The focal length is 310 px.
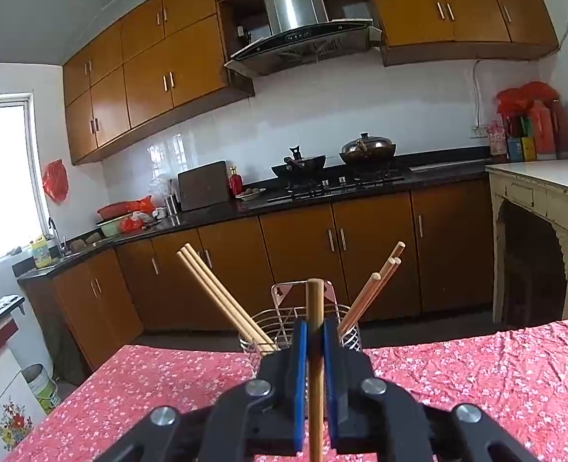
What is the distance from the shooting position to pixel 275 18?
1.491 m

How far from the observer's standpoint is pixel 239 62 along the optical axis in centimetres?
153.6

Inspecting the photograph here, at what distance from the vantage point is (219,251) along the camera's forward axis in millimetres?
1654

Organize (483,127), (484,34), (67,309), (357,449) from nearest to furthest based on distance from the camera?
(357,449) → (484,34) → (67,309) → (483,127)

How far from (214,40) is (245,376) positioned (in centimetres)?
179.3

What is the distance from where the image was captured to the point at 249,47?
1432 mm

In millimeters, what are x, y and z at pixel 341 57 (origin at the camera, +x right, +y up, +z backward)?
(340, 1122, -1731)

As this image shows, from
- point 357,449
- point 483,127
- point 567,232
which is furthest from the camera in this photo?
point 483,127

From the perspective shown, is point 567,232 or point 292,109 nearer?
point 567,232

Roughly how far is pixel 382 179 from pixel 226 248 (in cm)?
89.6

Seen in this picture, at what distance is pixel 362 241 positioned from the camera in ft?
4.694

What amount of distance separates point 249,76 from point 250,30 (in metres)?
0.399

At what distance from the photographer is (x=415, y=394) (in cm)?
33.6

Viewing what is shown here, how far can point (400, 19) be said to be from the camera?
1.250 meters

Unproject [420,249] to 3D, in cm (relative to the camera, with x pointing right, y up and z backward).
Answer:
(64.8, -8.1, -136.3)

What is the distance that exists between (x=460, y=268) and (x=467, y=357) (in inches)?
44.51

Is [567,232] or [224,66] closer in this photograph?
[567,232]

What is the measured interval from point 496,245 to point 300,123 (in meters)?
1.373

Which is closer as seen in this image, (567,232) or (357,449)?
(357,449)

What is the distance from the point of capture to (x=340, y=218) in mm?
1430

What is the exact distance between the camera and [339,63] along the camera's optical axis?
5.725ft

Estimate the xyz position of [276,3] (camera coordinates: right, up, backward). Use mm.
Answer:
(-86, 1345, -1449)

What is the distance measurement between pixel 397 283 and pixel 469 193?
570 millimetres
